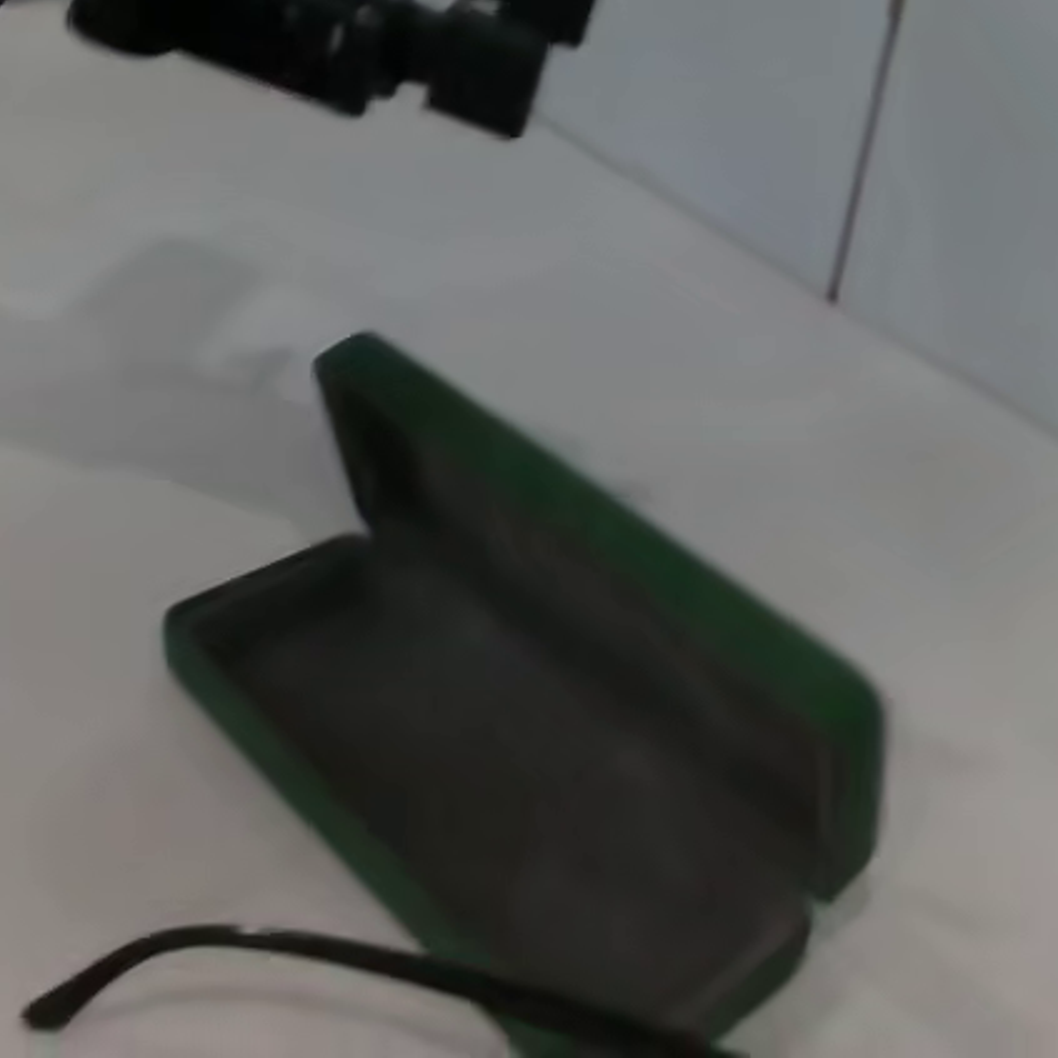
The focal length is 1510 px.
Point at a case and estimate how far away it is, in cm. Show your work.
Position in the image: (521, 731)
Edge pixels: (286, 560), (809, 925)
Span in pixels = √((809 − 286)² + (925 − 560)²) = 638 px
Real span ≈ 14.8 cm
Distance from the camera = focal length × real span ÷ span in pixels = 1510 × 14.8 ÷ 638 = 35.0 cm
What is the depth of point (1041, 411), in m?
0.473
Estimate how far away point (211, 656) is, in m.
0.343
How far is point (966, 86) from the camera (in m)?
0.451
